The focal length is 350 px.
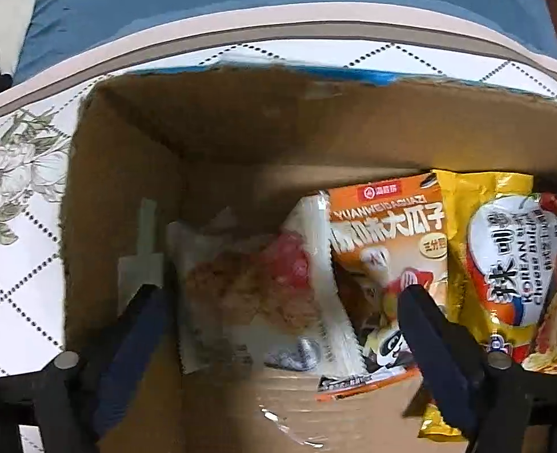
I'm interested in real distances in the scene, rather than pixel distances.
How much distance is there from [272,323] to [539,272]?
14.5cm

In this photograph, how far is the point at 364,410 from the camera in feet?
0.607

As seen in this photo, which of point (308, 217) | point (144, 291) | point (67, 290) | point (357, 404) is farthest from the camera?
point (357, 404)

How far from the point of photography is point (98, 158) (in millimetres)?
91

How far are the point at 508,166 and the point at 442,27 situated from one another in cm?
12.5

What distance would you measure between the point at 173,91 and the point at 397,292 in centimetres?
11.9

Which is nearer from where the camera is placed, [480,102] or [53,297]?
[480,102]

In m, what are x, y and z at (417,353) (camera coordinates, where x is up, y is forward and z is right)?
(-0.038, 0.093, 0.040)

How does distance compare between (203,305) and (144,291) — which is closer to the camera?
(144,291)

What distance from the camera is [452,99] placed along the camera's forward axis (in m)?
0.087

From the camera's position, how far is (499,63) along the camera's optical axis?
210 millimetres

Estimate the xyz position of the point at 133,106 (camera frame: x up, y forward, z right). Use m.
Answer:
(0.035, 0.096, -0.044)

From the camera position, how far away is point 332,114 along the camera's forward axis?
104 millimetres

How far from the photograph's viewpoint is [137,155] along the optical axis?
11.8 cm

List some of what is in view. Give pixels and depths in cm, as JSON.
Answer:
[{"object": "open cardboard box", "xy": [221, 124], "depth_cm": 11.6}, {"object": "yellow Korean cheese noodle packet", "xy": [517, 261], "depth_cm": 15.6}, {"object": "orange sunflower-seed packet", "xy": [387, 238], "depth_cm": 14.9}, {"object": "white pastry packet", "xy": [244, 283], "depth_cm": 14.2}]

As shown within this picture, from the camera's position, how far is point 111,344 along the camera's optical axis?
81 mm

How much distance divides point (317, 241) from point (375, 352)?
0.060 m

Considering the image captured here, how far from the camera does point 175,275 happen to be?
155 mm
